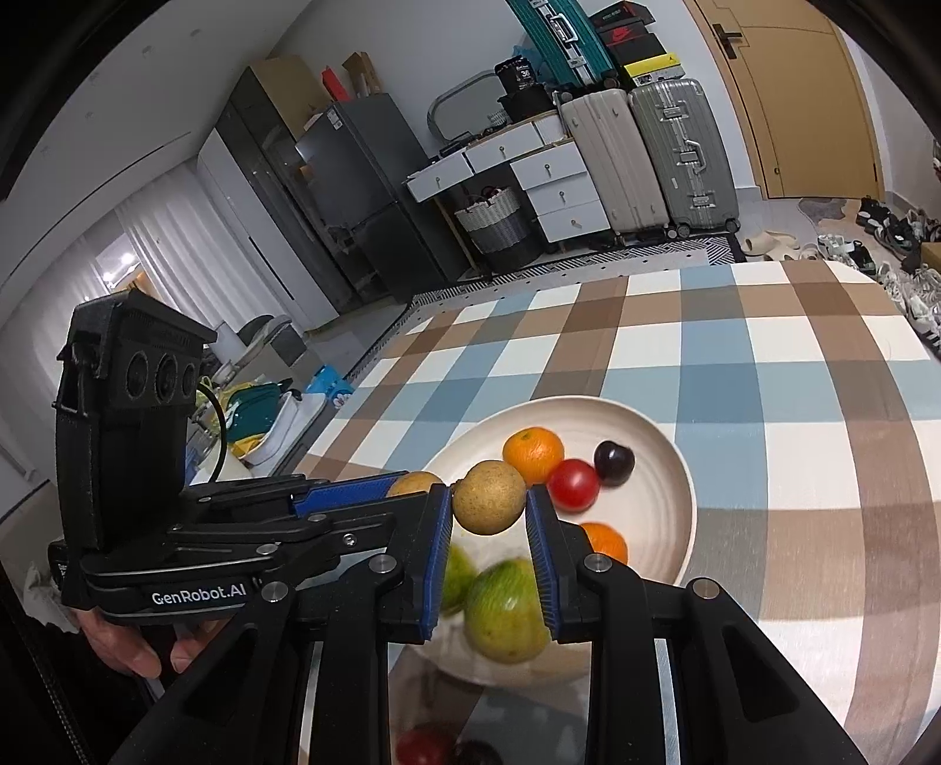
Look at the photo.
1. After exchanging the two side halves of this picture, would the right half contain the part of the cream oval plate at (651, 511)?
no
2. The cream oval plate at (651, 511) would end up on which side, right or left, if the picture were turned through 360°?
right
